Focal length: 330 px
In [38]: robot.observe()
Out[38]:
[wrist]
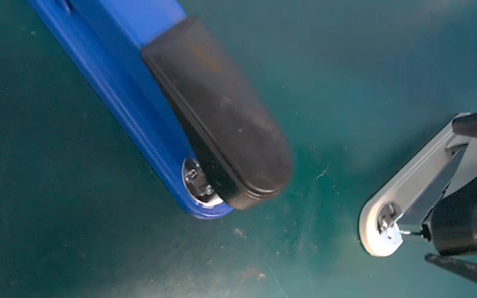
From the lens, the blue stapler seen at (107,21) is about 0.113 m away.
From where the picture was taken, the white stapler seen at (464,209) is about 0.165 m away.
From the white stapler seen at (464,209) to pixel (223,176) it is 0.132 m.
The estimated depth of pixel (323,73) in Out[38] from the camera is 0.210 m.
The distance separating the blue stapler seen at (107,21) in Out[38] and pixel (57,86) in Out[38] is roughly 0.044 m.
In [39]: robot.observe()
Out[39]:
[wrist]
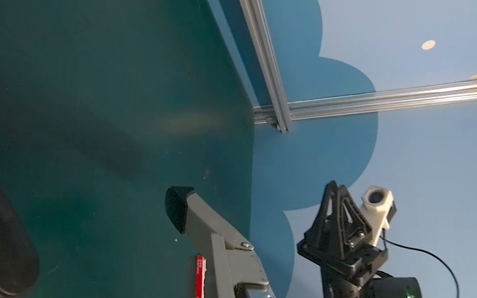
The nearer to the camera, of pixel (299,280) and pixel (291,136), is pixel (299,280).
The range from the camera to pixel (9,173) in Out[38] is 0.128 m.
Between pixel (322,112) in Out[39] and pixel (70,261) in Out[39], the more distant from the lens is pixel (322,112) in Out[39].
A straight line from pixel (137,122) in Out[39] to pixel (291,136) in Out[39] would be 0.572 m long.
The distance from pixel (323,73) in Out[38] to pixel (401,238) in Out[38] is 0.120 m.
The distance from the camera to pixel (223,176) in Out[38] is 0.116 m.
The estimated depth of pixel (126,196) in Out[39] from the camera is 0.317 m.
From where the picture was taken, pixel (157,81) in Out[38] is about 0.110 m away.
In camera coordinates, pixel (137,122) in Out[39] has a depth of 0.349 m.
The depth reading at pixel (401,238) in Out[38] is 0.224 m.
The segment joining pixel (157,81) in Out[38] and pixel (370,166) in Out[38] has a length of 0.165 m.
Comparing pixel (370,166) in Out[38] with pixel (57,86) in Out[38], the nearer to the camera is pixel (57,86) in Out[38].
